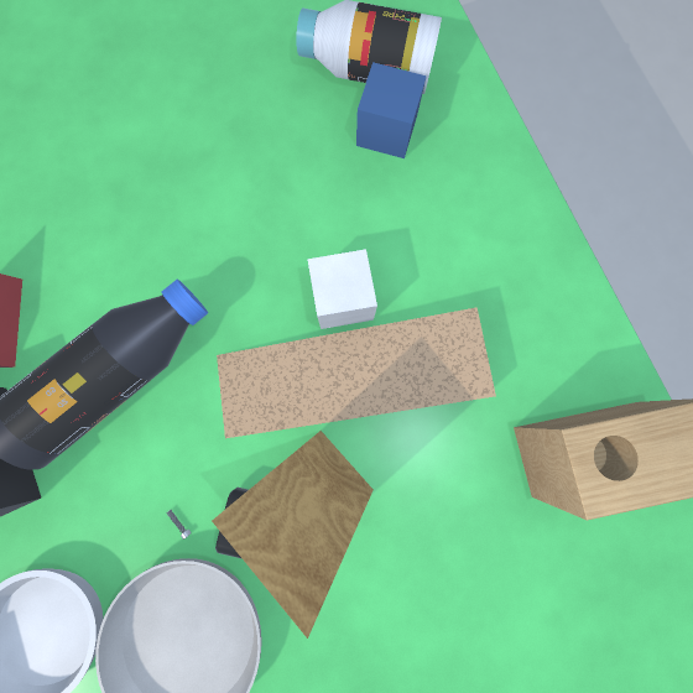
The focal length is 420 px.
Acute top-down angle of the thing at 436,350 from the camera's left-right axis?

9 degrees.

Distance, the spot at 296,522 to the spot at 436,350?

143 millimetres.

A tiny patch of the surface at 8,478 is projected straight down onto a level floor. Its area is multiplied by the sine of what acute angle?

0 degrees.

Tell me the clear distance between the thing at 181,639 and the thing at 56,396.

92 millimetres.

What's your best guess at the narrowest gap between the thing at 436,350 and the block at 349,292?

8 millimetres.

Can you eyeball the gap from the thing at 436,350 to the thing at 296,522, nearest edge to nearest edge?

5 millimetres.

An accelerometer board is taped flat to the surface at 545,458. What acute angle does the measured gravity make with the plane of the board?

0 degrees.

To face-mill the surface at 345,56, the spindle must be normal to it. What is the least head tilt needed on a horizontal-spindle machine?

23 degrees.

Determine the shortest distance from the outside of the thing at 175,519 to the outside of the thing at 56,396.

75 millimetres.

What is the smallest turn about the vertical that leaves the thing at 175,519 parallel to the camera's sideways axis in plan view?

49 degrees.

